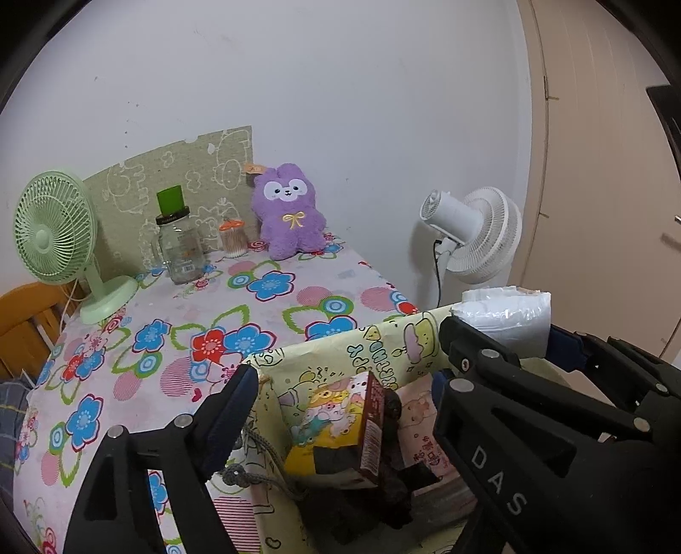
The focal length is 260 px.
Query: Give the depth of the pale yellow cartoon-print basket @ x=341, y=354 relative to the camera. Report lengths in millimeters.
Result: I'd estimate 176 millimeters.
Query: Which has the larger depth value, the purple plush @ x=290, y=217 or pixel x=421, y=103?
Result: Pixel x=421, y=103, I'd say.
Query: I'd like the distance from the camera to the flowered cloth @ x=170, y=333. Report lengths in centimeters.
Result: Its depth is about 33 centimeters.
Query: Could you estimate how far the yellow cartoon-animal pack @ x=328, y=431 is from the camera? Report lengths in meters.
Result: About 0.13 meters.
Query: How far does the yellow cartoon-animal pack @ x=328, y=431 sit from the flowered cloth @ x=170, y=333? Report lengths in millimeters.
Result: Around 321 millimeters.
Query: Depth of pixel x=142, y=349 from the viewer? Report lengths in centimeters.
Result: Pixel x=142, y=349 sits about 30 centimeters away.
